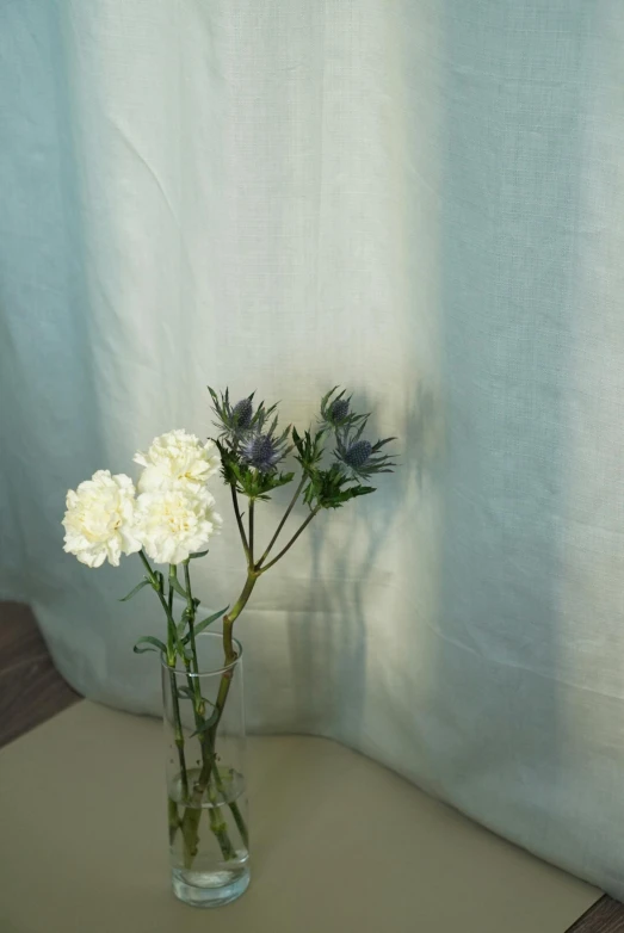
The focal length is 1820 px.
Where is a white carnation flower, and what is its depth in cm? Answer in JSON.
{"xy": [100, 519], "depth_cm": 126.4}
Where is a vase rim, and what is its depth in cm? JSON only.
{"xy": [212, 668], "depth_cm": 139.4}
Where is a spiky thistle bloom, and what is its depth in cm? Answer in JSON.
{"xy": [362, 453], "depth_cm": 133.3}
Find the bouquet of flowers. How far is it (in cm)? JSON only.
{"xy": [181, 541], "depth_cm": 126.0}
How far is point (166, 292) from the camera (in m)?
1.451
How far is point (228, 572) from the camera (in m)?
1.508
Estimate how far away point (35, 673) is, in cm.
169.7
